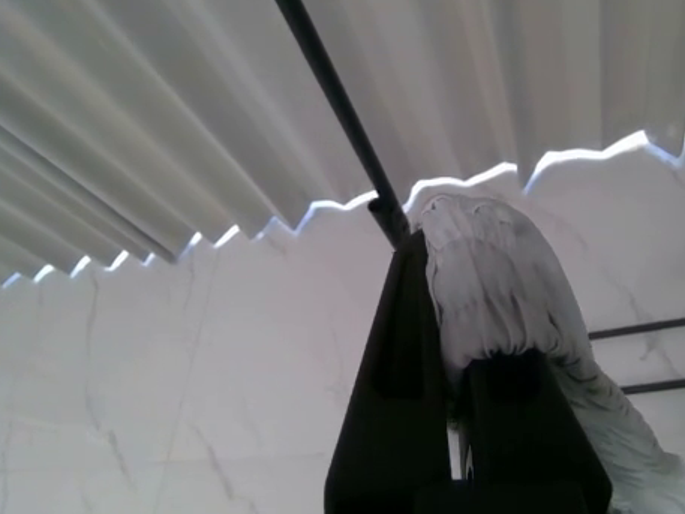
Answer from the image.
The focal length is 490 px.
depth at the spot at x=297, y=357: 147 cm
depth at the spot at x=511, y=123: 127 cm
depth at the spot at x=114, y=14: 116 cm
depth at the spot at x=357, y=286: 151 cm
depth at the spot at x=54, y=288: 214 cm
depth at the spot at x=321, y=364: 142 cm
